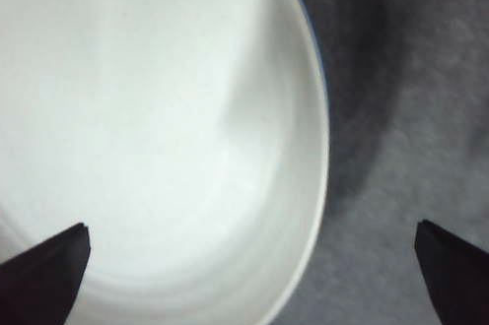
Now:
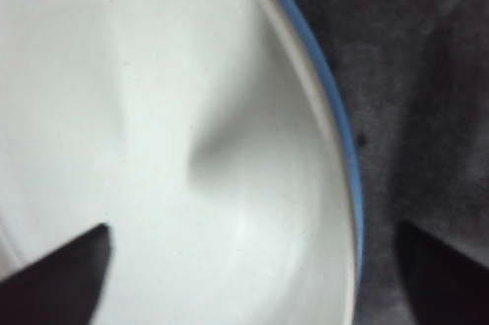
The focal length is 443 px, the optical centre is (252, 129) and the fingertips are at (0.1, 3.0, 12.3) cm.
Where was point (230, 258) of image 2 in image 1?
[215, 181]
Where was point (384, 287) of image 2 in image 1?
[339, 197]
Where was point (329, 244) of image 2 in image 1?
[303, 150]
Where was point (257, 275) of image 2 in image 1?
[240, 191]
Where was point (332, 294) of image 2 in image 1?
[306, 189]
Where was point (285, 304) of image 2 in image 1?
[264, 212]
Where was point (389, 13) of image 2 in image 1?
out of view
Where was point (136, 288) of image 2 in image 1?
[123, 225]
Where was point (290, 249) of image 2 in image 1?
[268, 163]
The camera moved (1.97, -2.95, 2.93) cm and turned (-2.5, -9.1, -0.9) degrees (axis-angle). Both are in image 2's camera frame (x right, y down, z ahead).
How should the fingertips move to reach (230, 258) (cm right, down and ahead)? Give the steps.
Same point in image 1: (215, 181)
Lens distortion: small
Without the rotation = (215, 181) rotated by (2.5, 9.1, 0.9) degrees = (285, 161)
Disparity in y = 161 - 258 = -97 px
Pixels from centre = 161 - 129 = 32 px
Depth = (focal length · move down - pixels from centre · move ahead) / disparity = (443 · (-2.95) - 32 · 2.93) / (-97) = (-1306.85 - 93.76) / (-97) = -1400.61 / (-97) = 14.4 cm
Right of the camera = (x - centre x) · depth / focal length = (230 - 252) · 14.4 / 443 = -0.7 cm
Down from the camera = (y - centre y) · depth / focal length = (258 - 129) · 14.4 / 443 = 4.2 cm
Offset = (right, down, depth) - fingertips = (-0.7, 4.2, 14.4) - (0.1, 3.0, 12.3) = (-0.8, 1.2, 2.1) cm
Is that point where the fingertips would close? no
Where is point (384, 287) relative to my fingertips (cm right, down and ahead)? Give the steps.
Same point in image 1: (339, 197)
Lens distortion: small
Without the rotation = (339, 197) rotated by (2.5, 9.1, 0.9) degrees = (413, 182)
Disparity in y = 182 - 287 = -105 px
Pixels from centre = 182 - 129 = 53 px
Depth = (focal length · move down - pixels from centre · move ahead) / disparity = (443 · (-2.95) - 53 · 2.93) / (-105) = (-1306.85 - 155.29) / (-105) = -1462.14 / (-105) = 13.9 cm
Right of the camera = (x - centre x) · depth / focal length = (384 - 252) · 13.9 / 443 = 4.1 cm
Down from the camera = (y - centre y) · depth / focal length = (287 - 129) · 13.9 / 443 = 5.0 cm
Offset = (right, down, depth) - fingertips = (4.1, 5.0, 13.9) - (0.1, 3.0, 12.3) = (4.0, 2.0, 1.6) cm
Is that point where the fingertips would close? no
